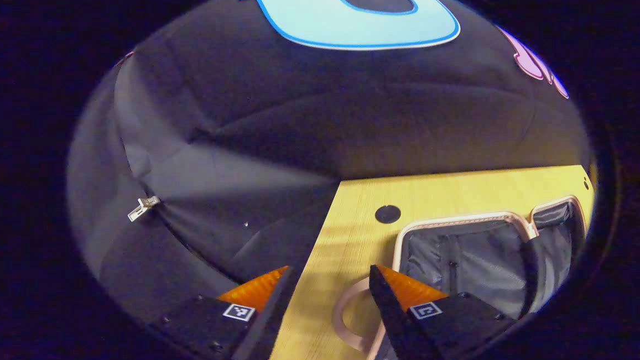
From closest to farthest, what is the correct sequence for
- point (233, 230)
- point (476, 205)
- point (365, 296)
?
point (365, 296) → point (476, 205) → point (233, 230)

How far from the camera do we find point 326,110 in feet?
0.863

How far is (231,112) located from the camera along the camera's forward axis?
283 mm

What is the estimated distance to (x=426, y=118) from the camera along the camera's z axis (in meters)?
0.234

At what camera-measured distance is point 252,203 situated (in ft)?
1.377

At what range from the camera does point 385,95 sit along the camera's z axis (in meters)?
0.221

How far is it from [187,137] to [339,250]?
1.393ft

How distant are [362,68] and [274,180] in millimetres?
321

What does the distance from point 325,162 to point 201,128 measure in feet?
0.950

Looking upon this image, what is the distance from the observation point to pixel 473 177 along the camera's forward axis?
311 millimetres

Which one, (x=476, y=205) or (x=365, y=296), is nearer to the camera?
(x=365, y=296)

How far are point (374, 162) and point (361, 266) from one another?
0.755 feet

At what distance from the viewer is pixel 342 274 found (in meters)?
0.242

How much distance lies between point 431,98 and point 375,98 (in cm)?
8.7

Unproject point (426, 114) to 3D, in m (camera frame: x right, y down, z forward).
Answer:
(0.163, -0.121, 0.228)

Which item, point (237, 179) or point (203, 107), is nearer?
point (203, 107)

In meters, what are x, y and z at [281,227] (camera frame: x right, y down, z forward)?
(-0.106, 0.144, 0.461)

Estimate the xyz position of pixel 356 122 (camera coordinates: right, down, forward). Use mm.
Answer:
(57, -107, 273)

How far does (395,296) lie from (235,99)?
1.178 ft

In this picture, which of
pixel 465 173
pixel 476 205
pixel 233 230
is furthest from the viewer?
pixel 233 230

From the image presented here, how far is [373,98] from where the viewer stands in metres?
0.229

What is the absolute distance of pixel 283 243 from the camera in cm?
43.2

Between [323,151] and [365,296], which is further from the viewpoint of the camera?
[323,151]
